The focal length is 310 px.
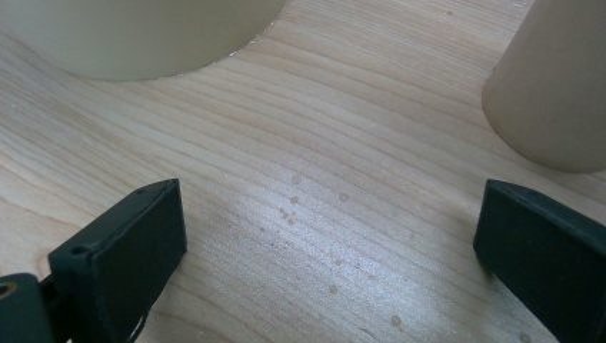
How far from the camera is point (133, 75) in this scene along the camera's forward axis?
4.92 inches

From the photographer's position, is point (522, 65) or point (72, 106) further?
point (72, 106)

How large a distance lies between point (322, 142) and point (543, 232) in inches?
2.78

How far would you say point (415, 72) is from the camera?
131 mm

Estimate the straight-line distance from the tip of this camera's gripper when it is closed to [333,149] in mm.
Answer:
15

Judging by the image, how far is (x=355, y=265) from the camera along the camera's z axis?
0.095m

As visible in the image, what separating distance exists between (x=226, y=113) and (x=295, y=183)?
0.132 ft

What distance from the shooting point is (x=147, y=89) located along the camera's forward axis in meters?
0.127

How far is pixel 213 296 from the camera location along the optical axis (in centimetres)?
9.1

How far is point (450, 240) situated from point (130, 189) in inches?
4.24

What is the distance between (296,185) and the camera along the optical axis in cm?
10.7

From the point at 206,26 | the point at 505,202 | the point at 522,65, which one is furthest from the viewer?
the point at 206,26

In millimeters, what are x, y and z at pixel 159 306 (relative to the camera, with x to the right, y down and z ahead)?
(-41, 39, 90)

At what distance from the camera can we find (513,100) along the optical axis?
4.11 inches

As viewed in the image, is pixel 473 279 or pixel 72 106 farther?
pixel 72 106

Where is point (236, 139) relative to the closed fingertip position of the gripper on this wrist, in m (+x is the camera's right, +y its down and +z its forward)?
(-0.033, -0.018, 0.003)

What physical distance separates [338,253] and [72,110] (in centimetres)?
11.6

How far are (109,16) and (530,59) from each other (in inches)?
5.29

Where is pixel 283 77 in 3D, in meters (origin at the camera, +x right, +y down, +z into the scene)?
(-0.008, -0.039, 0.129)

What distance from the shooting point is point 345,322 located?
0.088 metres

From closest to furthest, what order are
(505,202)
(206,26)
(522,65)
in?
(505,202)
(522,65)
(206,26)

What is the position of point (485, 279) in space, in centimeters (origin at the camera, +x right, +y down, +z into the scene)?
(5.5, 3.3, 9.3)

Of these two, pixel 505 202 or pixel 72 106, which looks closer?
pixel 505 202

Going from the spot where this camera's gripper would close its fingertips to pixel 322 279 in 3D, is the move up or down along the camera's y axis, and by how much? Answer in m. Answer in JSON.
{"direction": "down", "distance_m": 0.026}

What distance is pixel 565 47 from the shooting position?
0.083 m

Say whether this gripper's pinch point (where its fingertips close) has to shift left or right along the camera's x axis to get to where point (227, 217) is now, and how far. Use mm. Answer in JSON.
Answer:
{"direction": "left", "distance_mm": 33}

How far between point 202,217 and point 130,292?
41mm
